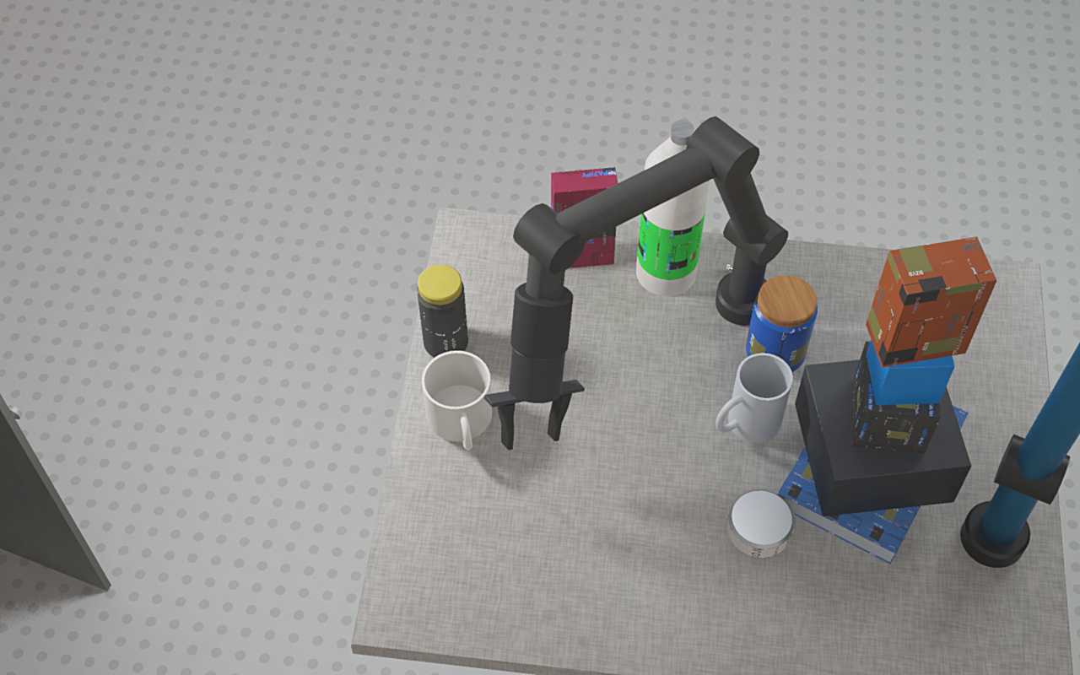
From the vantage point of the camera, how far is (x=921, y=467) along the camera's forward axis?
184.6cm

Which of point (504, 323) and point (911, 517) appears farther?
point (504, 323)

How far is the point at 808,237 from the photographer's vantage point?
3335 millimetres

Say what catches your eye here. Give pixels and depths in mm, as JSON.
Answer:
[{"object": "mug", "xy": [456, 396], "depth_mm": 2054}, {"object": "can", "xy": [760, 523], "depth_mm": 1911}]

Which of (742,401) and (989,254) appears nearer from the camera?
(742,401)

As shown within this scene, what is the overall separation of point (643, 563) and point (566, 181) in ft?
1.730

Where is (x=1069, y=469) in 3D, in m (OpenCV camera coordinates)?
(1.068, 0.266, 3.007)

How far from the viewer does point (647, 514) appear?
6.423 feet

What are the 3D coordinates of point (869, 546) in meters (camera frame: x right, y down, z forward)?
(0.424, 0.268, 1.916)

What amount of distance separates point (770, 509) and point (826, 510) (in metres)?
0.071

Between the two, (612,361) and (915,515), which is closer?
(915,515)

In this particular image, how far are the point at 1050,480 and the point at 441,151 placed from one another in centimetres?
201.5

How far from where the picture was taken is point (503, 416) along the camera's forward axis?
1.866m

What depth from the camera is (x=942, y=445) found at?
73.38 inches

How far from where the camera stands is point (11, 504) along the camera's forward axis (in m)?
2.662

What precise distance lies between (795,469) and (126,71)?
2.291 m

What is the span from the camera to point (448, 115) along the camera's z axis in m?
3.541

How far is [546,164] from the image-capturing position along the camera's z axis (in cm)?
345.5
